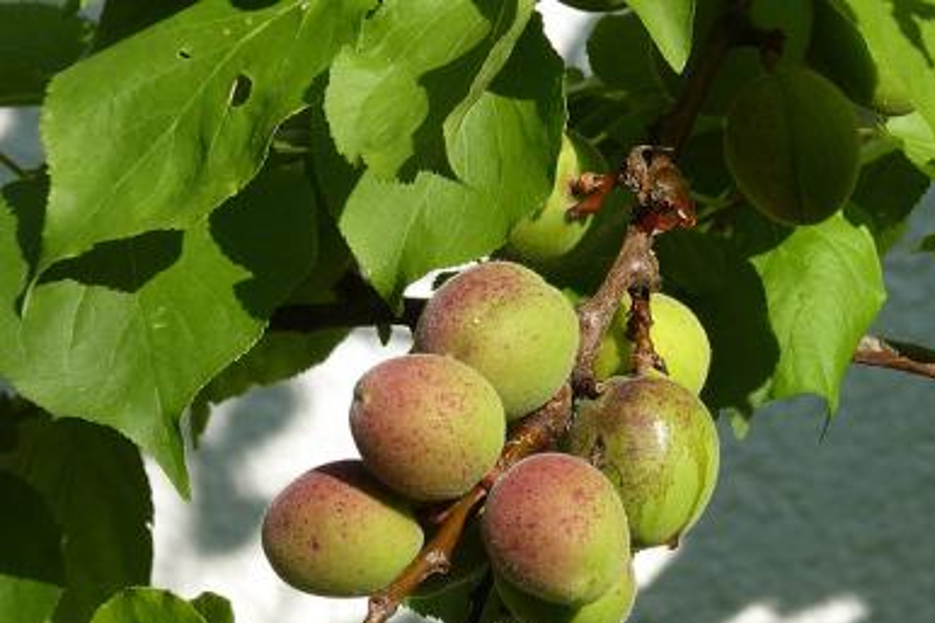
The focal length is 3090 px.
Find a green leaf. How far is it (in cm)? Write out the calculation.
Position in the image: (480, 187)
Opposite edges: (359, 263), (560, 90)
Apparent size = √((560 - 359)² + (263 - 90)²) = 265 px
Real size ≈ 6.5 cm
Depth = focal length × real size / apparent size = 3090 × 6.5 / 265 = 75.8 cm
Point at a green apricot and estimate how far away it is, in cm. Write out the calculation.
Position in the image: (650, 454)
Opposite edges: (616, 379), (686, 529)
Apparent size = √((686 - 616)² + (529 - 379)²) = 166 px
Real size ≈ 4.0 cm
Depth = focal length × real size / apparent size = 3090 × 4.0 / 166 = 74.5 cm
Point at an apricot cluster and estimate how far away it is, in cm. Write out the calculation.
Position in the image: (529, 500)
Opposite edges: (262, 529), (703, 408)
Apparent size = √((703 - 262)² + (529 - 408)²) = 457 px
Real size ≈ 10.9 cm
Depth = focal length × real size / apparent size = 3090 × 10.9 / 457 = 73.7 cm
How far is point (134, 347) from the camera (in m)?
0.774
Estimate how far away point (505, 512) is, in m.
0.716
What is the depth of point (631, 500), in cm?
74.4
